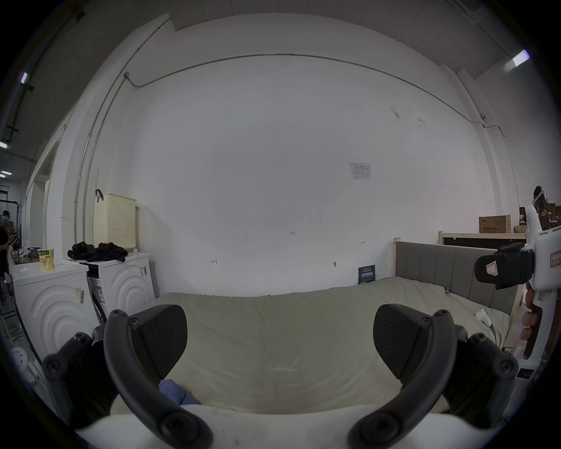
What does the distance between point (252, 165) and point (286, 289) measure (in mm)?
1051

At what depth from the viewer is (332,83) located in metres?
1.363

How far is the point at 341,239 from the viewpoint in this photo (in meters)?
1.319

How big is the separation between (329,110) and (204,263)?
1.833m

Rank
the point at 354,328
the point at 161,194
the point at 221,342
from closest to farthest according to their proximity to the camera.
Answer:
the point at 221,342 < the point at 354,328 < the point at 161,194

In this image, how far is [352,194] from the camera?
4.381 feet

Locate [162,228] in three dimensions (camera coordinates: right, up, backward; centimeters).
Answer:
(-106.3, -3.2, -125.4)

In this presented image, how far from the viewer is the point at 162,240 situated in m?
1.250

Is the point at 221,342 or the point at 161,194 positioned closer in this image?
the point at 221,342

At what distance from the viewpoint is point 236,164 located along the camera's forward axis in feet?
4.268

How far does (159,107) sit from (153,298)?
6.820 ft

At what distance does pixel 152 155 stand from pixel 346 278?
7.255 feet

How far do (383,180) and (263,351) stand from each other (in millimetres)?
1621

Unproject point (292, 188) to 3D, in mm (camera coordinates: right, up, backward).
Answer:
(92, 299, -1313)

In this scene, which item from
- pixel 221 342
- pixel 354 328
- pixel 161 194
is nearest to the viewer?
pixel 221 342

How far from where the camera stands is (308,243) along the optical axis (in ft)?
4.281

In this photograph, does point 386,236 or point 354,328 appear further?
point 386,236

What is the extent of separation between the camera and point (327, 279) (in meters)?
1.300

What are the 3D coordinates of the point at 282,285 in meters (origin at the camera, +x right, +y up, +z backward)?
(0.012, -0.483, -1.279)

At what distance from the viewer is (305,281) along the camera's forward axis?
1289mm

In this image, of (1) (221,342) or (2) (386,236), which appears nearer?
(1) (221,342)

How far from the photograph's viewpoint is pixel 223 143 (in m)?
1.302

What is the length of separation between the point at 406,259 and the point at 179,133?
237.1 centimetres
